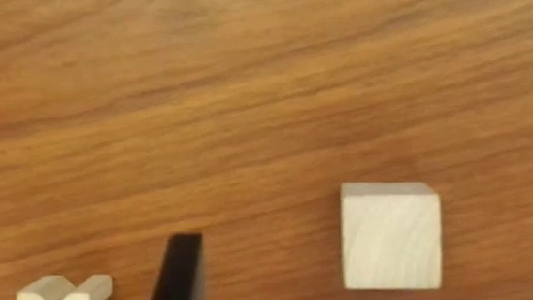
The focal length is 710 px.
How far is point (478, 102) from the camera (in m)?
0.231
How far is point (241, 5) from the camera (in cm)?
23.4
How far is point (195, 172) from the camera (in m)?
0.241
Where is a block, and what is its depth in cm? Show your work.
Position in the image: (389, 212)
Edges: (342, 235), (440, 235)
Size in the image = 440 − 342 = 98 px
True size ≈ 2.9 cm
Distance = focal length × true size / size in the image = 710 × 2.9 / 98 = 21.0 cm
